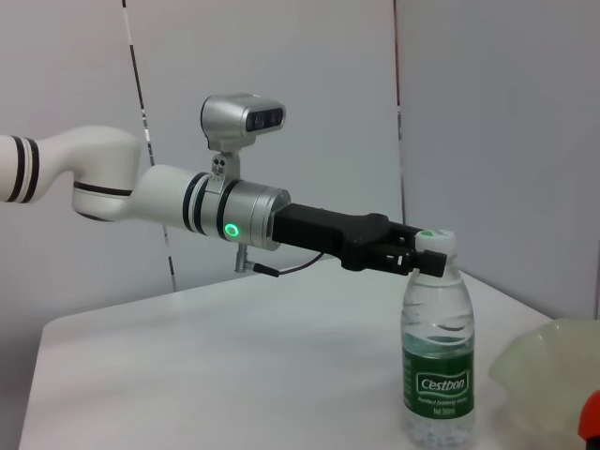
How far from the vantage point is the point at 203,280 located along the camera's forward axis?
914 mm

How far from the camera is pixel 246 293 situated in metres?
0.828

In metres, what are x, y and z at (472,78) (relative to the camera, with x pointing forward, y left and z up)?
(0.755, -0.220, 0.196)

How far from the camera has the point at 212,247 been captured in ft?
2.973

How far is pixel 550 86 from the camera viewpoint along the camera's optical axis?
0.633 m

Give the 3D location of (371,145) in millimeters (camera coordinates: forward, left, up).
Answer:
(944, -108, 134)

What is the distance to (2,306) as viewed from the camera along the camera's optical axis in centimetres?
81.5

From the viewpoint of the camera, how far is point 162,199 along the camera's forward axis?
510 mm

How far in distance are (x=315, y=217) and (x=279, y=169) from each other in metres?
0.439

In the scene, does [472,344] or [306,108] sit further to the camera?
[306,108]

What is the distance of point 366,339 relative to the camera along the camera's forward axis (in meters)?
0.669

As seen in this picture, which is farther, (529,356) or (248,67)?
(248,67)

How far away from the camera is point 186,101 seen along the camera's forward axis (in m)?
0.835

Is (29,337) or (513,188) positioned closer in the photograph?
(513,188)

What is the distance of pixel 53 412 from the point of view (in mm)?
584

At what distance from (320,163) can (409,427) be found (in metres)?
0.513

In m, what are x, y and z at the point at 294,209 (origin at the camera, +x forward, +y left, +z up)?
(0.492, 0.010, 0.015)

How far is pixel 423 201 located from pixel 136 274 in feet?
1.544

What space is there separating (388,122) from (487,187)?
0.771 feet

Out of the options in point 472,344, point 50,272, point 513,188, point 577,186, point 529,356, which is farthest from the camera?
point 50,272

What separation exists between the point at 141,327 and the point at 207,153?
27.8cm

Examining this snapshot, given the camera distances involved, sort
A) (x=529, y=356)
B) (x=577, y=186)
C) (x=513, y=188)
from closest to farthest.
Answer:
1. (x=529, y=356)
2. (x=577, y=186)
3. (x=513, y=188)

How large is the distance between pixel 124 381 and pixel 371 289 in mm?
350
